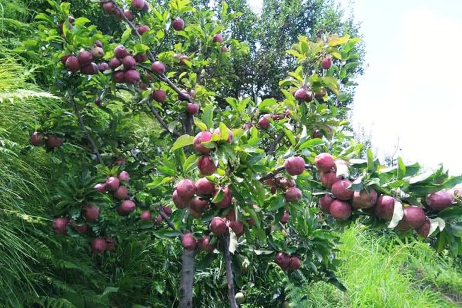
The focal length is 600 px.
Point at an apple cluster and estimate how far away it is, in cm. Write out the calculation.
Location: (375, 201)
Endpoints: (320, 181), (449, 206)
Span in pixels = √((449 − 320)² + (206 − 181)²) = 131 px
Real span ≈ 33.2 cm
Depth = focal length × real span ÷ span in pixels = 600 × 33.2 ÷ 131 = 152.1 cm
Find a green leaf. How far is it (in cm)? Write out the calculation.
Location: (396, 215)
Endpoints: (392, 228), (400, 202)
Span in pixels = √((400 − 392)² + (228 − 202)²) = 27 px
Real span ≈ 6.5 cm
Depth = focal length × real span ÷ span in pixels = 600 × 6.5 ÷ 27 = 144.4 cm
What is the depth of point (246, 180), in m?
1.661
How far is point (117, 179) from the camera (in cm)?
227.4
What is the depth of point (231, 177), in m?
1.656
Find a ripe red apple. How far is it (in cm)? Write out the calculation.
Location: (411, 218)
Endpoints: (397, 230), (422, 209)
Span in pixels = √((422 − 397)² + (230 − 209)²) = 33 px
Real span ≈ 7.9 cm
Depth = focal length × real span ÷ span in pixels = 600 × 7.9 ÷ 33 = 143.6 cm
